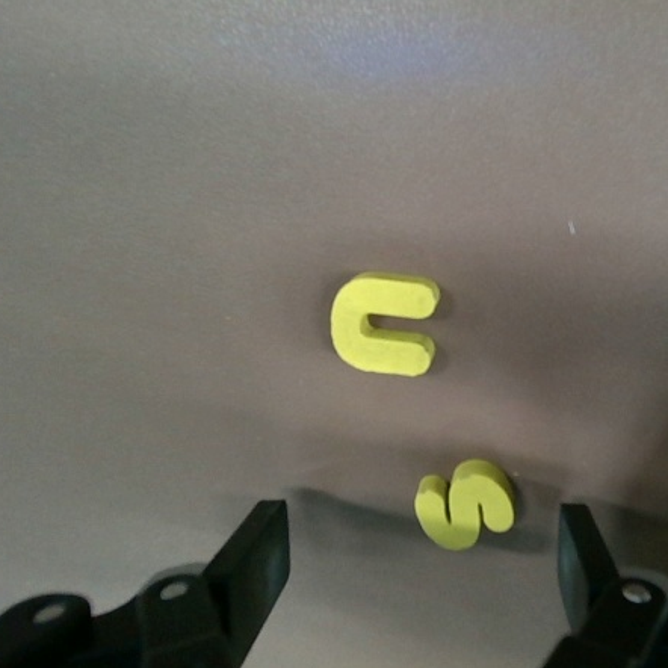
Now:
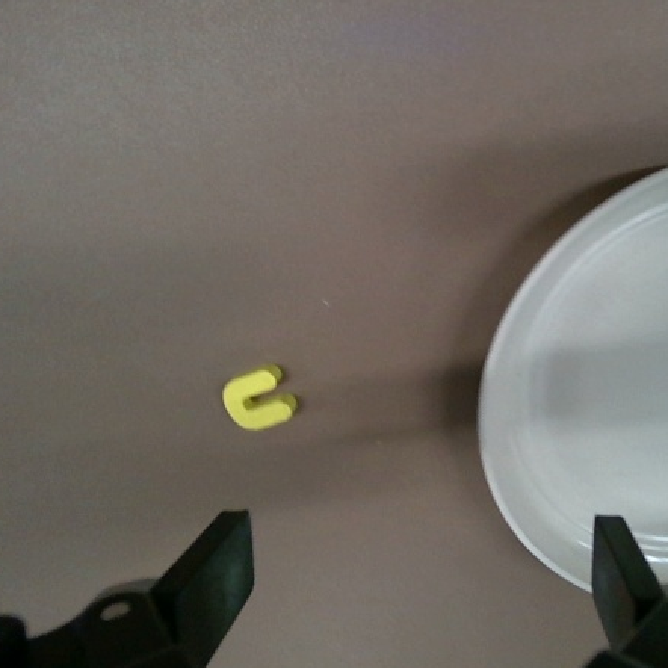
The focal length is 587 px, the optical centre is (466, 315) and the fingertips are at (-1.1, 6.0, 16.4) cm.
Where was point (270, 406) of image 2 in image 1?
[397, 342]
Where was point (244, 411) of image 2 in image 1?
[355, 333]
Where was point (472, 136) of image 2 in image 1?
out of view
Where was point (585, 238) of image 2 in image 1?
out of view
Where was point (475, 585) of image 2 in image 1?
out of view
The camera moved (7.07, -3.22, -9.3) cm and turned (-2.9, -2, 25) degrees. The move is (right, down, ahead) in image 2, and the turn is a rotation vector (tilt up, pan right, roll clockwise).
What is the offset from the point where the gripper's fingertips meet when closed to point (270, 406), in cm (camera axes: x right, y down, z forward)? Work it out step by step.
Same point in image 1: (397, 342)
Lens distortion: small
Corrected for the turn = (397, 342) rotated by (2.9, 2, -25) degrees = (429, 335)
Parallax in x = 429 − 270 = 159 px
Pixels from centre = 429 − 466 = -37 px
Depth = (focal length × move right − pixels from centre × move ahead) ÷ parallax = (587 × 7.07 − (-37) × (-9.3)) ÷ 159 = (4150.09 − 344.1) ÷ 159 = 3805.99 ÷ 159 = 23.9 cm
Right of the camera = (x − centre x) × depth ÷ focal length = (270 − 466) × 23.9 ÷ 587 = -8.0 cm
Down from the camera = (y − centre y) × depth ÷ focal length = (406 − 315) × 23.9 ÷ 587 = 3.7 cm
Offset = (right, down, depth) − fingertips = (-8.0, 3.7, 23.9) − (-1.1, 6.0, 16.4) = (-6.9, -2.3, 7.5) cm
Between the fingers? no
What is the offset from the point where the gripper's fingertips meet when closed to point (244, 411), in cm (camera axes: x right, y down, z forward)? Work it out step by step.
Same point in image 1: (355, 333)
Lens distortion: small
Corrected for the turn = (355, 333) rotated by (2.9, 2, -25) degrees = (387, 345)
Parallax in x = 387 − 244 = 143 px
Pixels from centre = 387 − 466 = -79 px
Depth = (focal length × move right − pixels from centre × move ahead) ÷ parallax = (587 × 7.07 − (-79) × (-9.3)) ÷ 143 = (4150.09 − 734.7) ÷ 143 = 3415.39 ÷ 143 = 23.9 cm
Right of the camera = (x − centre x) × depth ÷ focal length = (244 − 466) × 23.9 ÷ 587 = -9.0 cm
Down from the camera = (y − centre y) × depth ÷ focal length = (411 − 315) × 23.9 ÷ 587 = 3.9 cm
Offset = (right, down, depth) − fingertips = (-9.0, 3.9, 23.9) − (-1.1, 6.0, 16.4) = (-7.9, -2.1, 7.5) cm
Between the fingers? no
